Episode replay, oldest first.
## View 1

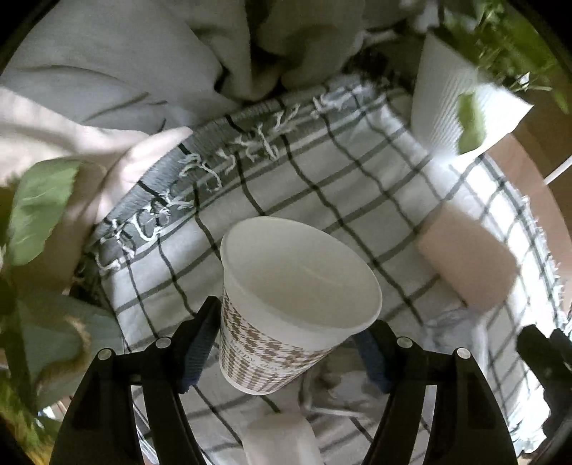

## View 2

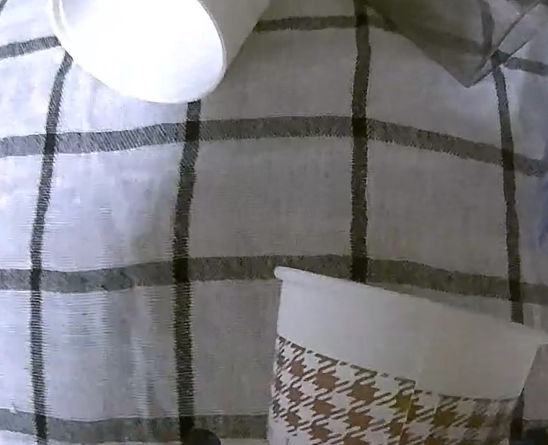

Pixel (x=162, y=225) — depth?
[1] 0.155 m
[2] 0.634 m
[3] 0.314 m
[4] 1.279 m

[1] 0.155 m

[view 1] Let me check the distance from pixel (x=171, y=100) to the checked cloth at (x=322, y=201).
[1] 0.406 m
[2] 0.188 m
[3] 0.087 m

[2] 0.188 m

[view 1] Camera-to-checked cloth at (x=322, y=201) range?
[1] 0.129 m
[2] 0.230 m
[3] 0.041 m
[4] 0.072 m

[2] 0.230 m

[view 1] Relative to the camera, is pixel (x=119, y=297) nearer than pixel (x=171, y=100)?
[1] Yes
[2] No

[2] No

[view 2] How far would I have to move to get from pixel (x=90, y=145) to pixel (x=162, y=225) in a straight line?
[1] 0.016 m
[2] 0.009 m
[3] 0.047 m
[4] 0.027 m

[3] 0.047 m

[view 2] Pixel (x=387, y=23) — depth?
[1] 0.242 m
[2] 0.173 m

[2] 0.173 m

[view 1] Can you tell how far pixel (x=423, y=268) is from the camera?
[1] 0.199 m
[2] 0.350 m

[1] 0.199 m

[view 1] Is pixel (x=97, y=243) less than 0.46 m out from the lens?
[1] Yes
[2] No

[1] Yes

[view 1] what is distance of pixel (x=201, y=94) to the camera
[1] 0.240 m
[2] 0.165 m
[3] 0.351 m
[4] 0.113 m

[2] 0.165 m

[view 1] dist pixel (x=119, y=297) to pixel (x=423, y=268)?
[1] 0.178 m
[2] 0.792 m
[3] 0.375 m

[3] 0.375 m

